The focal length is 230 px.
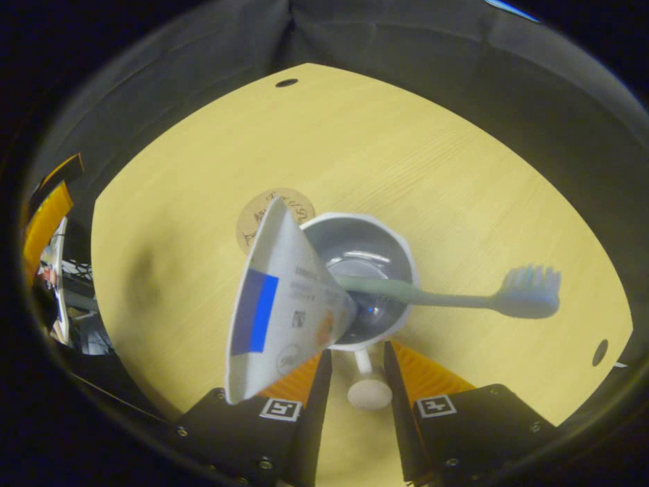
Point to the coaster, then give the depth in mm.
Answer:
(258, 209), 246 mm

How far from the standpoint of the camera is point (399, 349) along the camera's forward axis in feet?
0.398

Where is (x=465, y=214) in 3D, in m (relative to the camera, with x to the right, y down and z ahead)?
(0.147, -0.036, 0.201)

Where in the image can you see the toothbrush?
(454, 296)

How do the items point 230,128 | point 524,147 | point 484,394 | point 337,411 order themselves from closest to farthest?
point 484,394 < point 337,411 < point 524,147 < point 230,128

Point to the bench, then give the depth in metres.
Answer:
[397,144], 0.250 metres

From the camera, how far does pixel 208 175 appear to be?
29.2 cm

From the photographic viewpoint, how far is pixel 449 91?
0.839 feet

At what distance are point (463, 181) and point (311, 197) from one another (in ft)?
0.588

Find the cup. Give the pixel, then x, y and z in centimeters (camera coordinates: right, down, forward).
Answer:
(362,230), at (2.2, -0.8, 12.7)

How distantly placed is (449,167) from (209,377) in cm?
40.4

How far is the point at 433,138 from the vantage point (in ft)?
0.807

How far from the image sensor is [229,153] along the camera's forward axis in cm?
30.0

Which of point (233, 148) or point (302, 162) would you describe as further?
point (233, 148)

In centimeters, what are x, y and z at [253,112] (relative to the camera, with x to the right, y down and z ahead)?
(-14.4, -27.5, 33.8)

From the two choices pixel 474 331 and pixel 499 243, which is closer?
pixel 474 331

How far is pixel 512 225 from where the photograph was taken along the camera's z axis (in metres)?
0.184

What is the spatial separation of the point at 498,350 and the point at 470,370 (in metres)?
0.036

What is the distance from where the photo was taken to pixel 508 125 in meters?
0.208

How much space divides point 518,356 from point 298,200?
30.7cm

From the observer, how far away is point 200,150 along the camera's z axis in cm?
32.3
